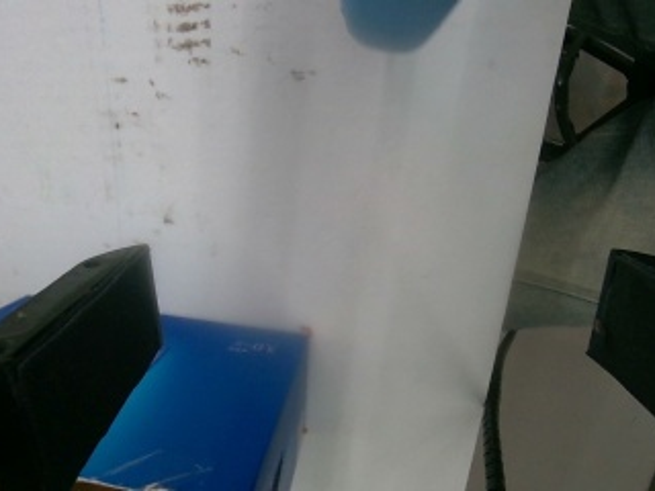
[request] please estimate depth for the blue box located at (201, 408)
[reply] I'd estimate 0.260 metres.
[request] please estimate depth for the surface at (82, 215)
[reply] I'd estimate 0.342 metres.
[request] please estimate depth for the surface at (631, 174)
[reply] I'd estimate 0.389 metres.
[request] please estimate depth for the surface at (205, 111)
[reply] I'd estimate 0.305 metres.
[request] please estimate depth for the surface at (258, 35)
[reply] I'd estimate 0.286 metres.
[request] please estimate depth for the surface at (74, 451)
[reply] I'd estimate 0.069 metres.
